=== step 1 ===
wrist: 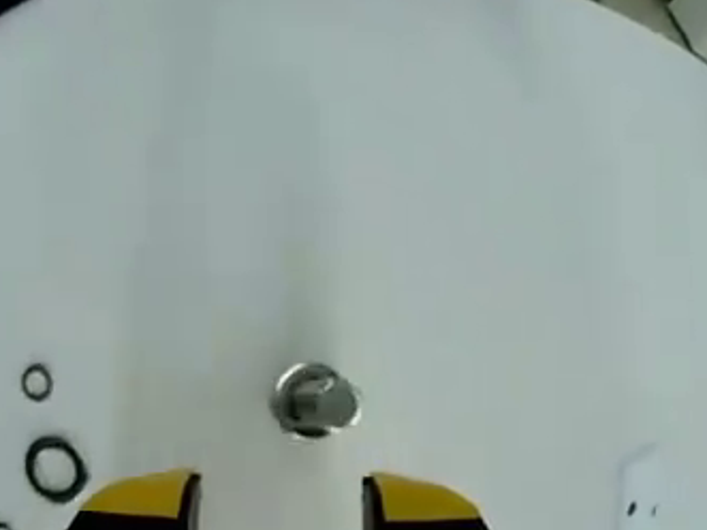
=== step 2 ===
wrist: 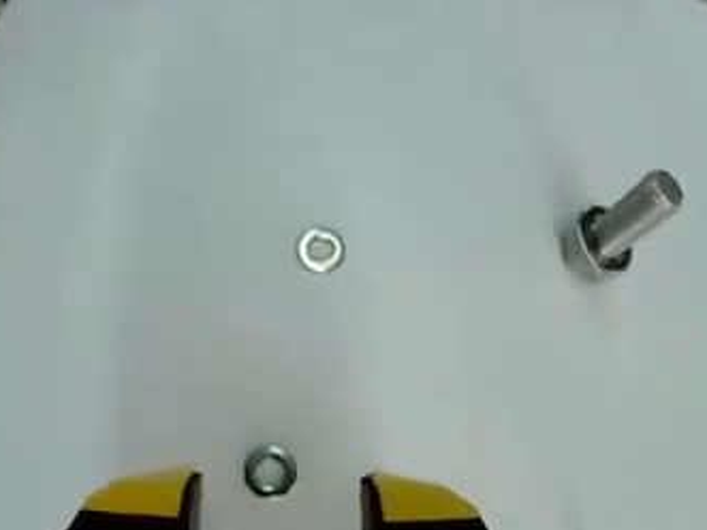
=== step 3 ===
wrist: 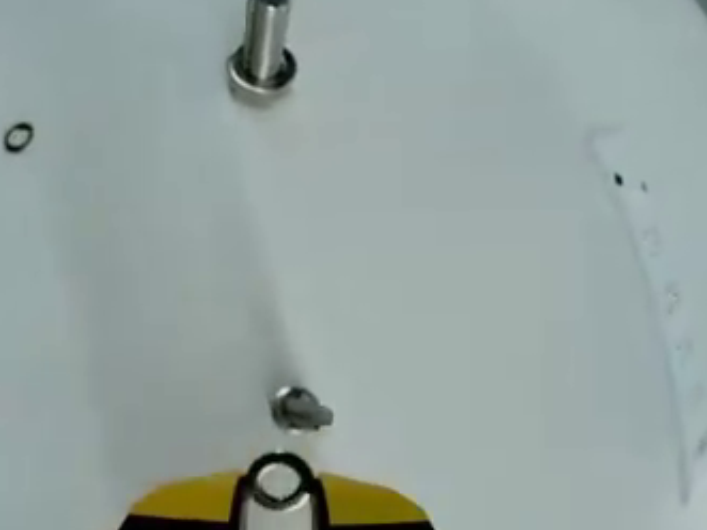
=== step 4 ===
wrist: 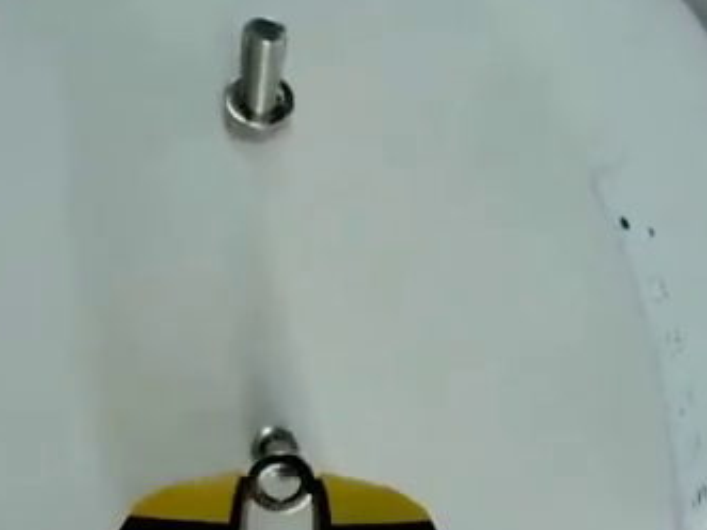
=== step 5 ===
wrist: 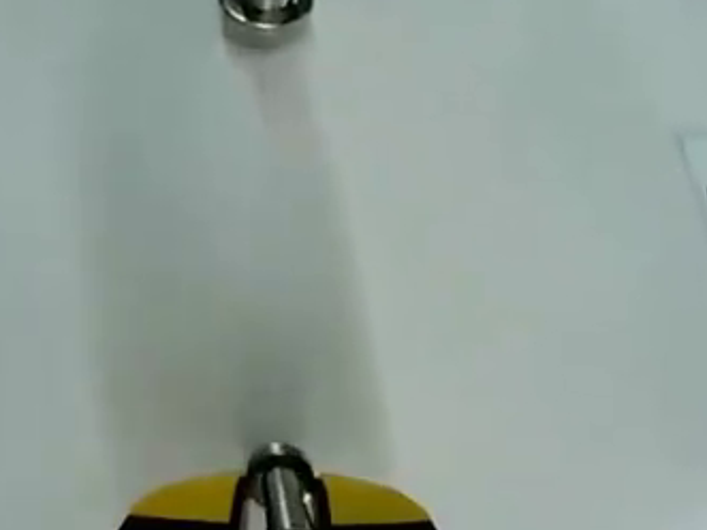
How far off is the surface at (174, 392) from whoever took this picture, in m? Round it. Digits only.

0.13

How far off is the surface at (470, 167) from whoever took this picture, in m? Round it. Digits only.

0.17

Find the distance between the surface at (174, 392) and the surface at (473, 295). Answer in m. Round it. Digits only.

0.11

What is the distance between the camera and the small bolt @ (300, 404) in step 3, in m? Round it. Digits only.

0.19

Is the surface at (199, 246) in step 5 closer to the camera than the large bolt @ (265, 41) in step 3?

yes

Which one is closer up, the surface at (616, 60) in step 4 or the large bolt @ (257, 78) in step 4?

large bolt @ (257, 78) in step 4

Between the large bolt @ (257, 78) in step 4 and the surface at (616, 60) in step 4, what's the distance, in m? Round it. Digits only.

0.38

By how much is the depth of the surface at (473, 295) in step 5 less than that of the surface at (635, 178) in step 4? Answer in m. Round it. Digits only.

0.15

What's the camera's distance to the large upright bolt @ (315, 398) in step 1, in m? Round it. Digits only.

0.15

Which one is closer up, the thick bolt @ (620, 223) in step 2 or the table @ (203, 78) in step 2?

thick bolt

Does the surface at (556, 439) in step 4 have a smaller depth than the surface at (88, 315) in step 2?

no

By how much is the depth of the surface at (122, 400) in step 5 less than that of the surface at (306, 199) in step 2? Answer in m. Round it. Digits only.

0.07

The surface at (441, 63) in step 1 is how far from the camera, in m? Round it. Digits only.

0.30

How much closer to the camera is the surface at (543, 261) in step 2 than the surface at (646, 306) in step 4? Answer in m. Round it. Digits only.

0.07

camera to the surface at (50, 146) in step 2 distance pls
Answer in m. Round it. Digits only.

0.18

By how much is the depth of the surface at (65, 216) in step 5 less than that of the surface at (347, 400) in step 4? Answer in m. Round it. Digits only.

0.07

